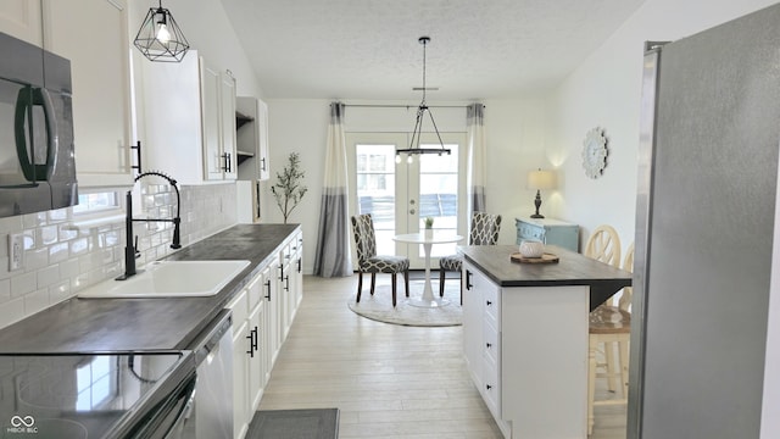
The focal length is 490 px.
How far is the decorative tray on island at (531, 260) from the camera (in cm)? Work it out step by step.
Edge pixels: (509, 258), (559, 258)
Actual size ≈ 30.0 cm
Size in the image = 559 − 509 = 50 px
Distance from the camera = focal length × actual size ÷ size in the image = 490 × 30.0 ÷ 50 = 294.0 cm
